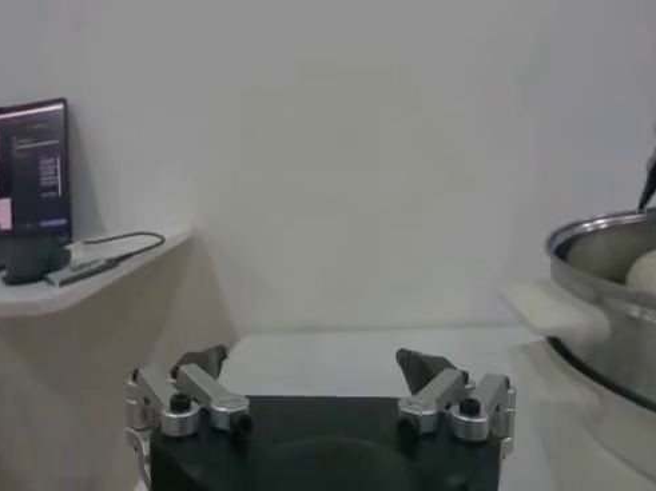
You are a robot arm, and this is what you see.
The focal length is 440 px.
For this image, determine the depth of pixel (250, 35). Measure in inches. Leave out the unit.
27.6
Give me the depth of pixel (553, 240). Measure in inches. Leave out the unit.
16.1
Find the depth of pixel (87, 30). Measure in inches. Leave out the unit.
29.3
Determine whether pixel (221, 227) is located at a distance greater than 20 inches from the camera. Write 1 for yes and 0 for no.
1
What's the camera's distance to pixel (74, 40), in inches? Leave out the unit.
29.6
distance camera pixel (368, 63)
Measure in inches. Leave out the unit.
26.9
